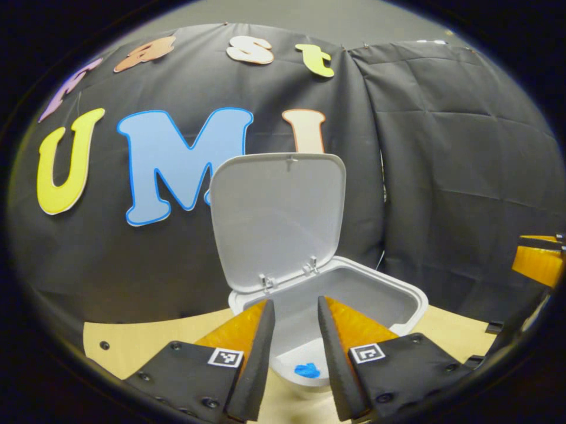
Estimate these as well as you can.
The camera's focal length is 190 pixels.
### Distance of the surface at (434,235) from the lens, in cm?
57.2

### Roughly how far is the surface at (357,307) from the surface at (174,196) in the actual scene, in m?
0.499

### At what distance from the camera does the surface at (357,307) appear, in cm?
28.2

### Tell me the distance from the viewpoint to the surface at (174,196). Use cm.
42.8

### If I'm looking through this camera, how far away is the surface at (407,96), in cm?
51.9

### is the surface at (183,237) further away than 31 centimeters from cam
Yes.

